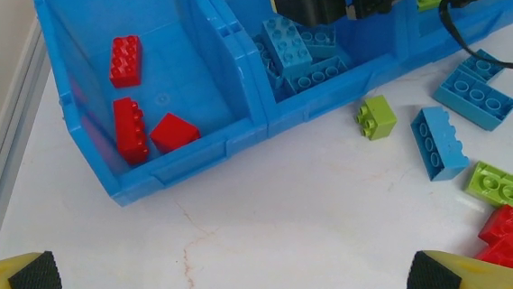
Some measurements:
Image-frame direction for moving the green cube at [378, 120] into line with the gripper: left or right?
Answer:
Left.
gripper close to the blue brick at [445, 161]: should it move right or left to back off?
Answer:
Left.
